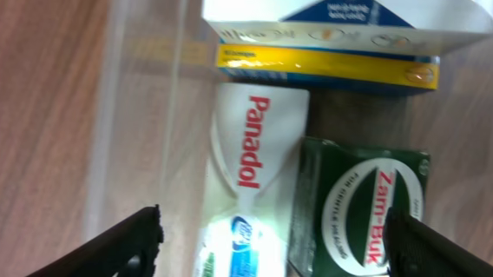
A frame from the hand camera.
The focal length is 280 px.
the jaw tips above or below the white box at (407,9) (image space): below
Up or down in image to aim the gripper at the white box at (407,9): up
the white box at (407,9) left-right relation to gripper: right
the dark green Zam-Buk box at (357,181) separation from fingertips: 4.5 centimeters
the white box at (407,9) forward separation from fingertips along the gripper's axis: 3.3 centimeters
